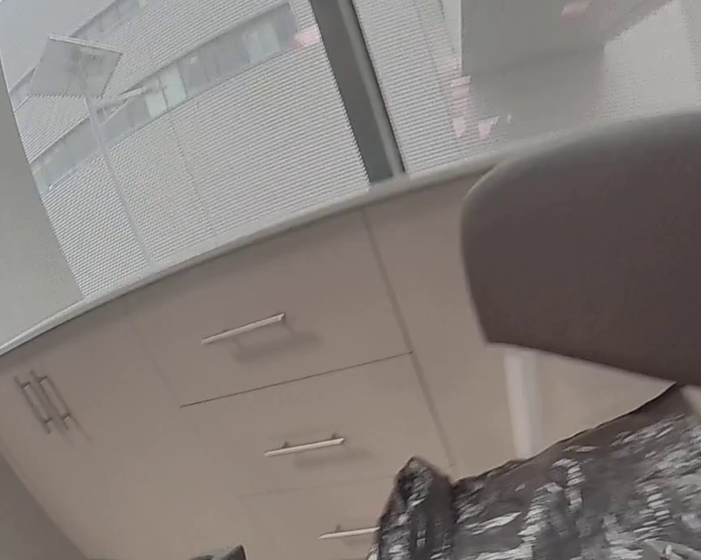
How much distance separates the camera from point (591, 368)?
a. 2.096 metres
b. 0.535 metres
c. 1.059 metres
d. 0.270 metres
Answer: b. 0.535 metres
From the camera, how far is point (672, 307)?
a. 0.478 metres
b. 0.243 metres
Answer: b. 0.243 metres
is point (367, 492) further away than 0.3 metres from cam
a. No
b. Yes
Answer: b. Yes
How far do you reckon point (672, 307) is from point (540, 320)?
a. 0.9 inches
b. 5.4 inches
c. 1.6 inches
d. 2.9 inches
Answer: b. 5.4 inches
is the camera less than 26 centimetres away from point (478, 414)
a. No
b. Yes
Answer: a. No
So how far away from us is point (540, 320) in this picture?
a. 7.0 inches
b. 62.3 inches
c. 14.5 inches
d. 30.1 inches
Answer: c. 14.5 inches
